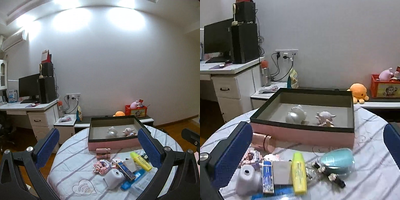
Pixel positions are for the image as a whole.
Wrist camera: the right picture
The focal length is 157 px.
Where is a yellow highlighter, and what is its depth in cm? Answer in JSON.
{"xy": [299, 173], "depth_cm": 23.9}
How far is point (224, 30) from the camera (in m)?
1.412
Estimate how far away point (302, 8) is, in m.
1.384
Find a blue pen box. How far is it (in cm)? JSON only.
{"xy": [268, 178], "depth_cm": 23.1}
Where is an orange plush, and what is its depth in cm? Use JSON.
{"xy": [358, 92], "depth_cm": 122.8}
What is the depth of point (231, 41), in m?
1.244
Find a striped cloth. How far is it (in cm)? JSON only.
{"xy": [371, 189], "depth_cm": 22.5}
